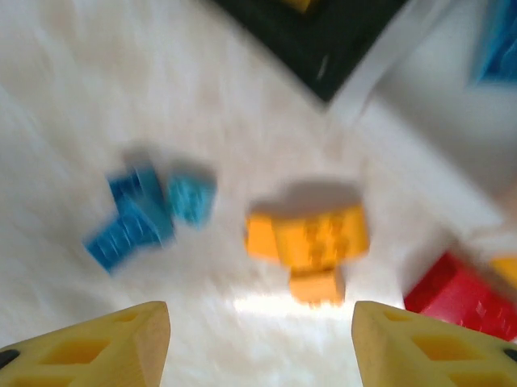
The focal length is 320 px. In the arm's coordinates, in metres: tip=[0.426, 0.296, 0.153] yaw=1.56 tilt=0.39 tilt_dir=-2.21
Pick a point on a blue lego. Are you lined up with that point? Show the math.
Blue lego: pixel (191, 195)
Going straight down, the gripper lands at: (323, 203)
Error right in the image ≈ -0.093 m
Error up in the image ≈ 0.004 m
Image right, in the arm's axes = (cos(yaw), sin(yaw)) = (cos(1.56), sin(1.56)) = (0.011, 1.000)
Image up, in the arm's axes = (-sin(yaw), cos(yaw)) = (-1.000, 0.011)
Move = error right · image right + error up · image up = -0.093 · (0.011, 1.000) + 0.004 · (-1.000, 0.011) = (-0.005, -0.093) m
Goal = tip + move = (0.426, 0.296) + (-0.005, -0.093) = (0.421, 0.203) m
Distance to move = √((-0.005)² + (-0.093)²) = 0.093 m
Lined up (within 0.02 m)? 0.093 ≥ 0.02, so no
